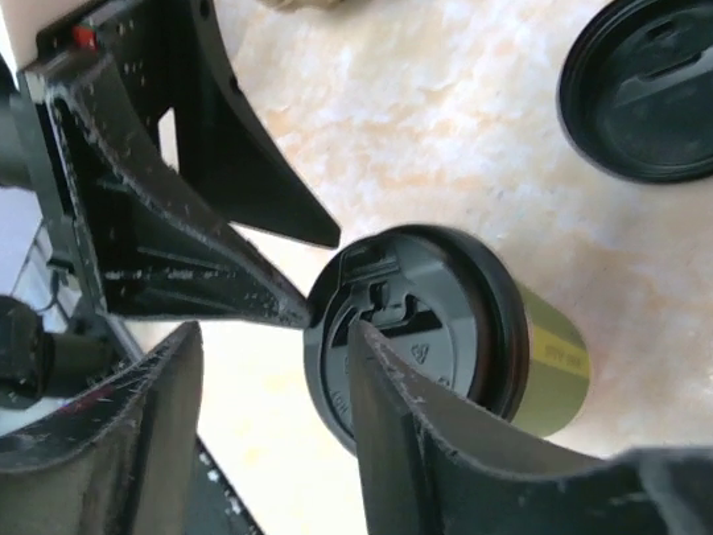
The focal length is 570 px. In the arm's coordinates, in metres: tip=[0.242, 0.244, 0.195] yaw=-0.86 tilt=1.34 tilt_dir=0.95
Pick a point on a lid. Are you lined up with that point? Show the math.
Lid: pixel (688, 69)
Spot straight below the gripper: (549, 395)
Error right in the image ≈ 0.089 m
Error up in the image ≈ 0.129 m
Image right, in the arm's axes = (cos(yaw), sin(yaw)) = (cos(-0.86), sin(-0.86)) = (0.652, -0.758)
Image up, in the arm's axes = (-sin(yaw), cos(yaw)) = (0.758, 0.652)
Move = error right * image right + error up * image up = 0.089 * (0.652, -0.758) + 0.129 * (0.758, 0.652) = (0.156, 0.017) m
New position = tip + move = (0.242, 0.244) + (0.156, 0.017) = (0.398, 0.261) m
Length of the move = sqrt(0.156^2 + 0.017^2) = 0.157 m
Lined up (within 0.02 m)? 0.157 >= 0.02, so no
